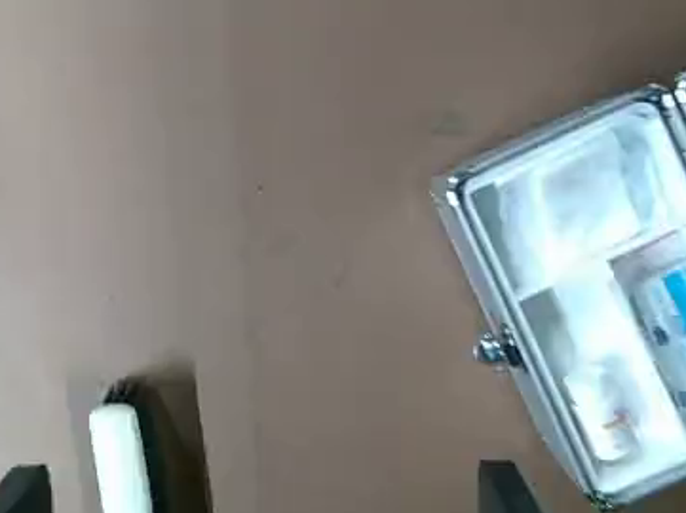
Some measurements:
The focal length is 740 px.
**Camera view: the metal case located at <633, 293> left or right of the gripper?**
right

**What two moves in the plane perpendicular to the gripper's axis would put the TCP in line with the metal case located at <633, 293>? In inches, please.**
right 9.1 inches / down 1.7 inches

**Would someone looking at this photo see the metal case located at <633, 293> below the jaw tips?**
no

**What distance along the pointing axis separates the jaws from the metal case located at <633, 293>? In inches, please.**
about 13.8 inches

